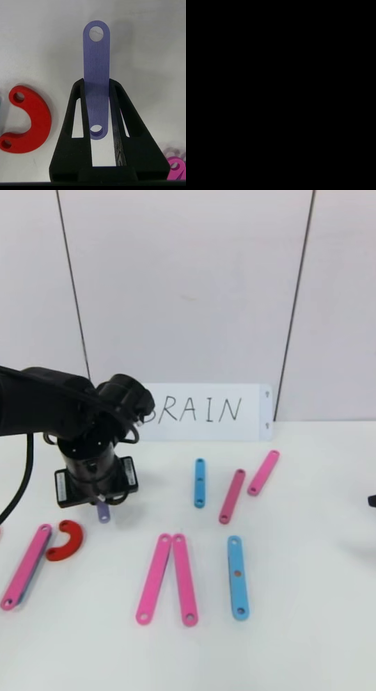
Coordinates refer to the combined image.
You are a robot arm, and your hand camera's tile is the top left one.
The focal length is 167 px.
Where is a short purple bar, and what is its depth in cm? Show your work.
Pixel: (96, 77)
Endpoints: (96, 20), (96, 139)
Size in the image = 139 − 20 = 119 px
True size ≈ 9.1 cm
Distance from the camera = focal length × true size ÷ size in the image = 167 × 9.1 ÷ 119 = 12.8 cm
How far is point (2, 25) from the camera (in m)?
0.137
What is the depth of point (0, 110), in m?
0.157
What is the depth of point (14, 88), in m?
0.147
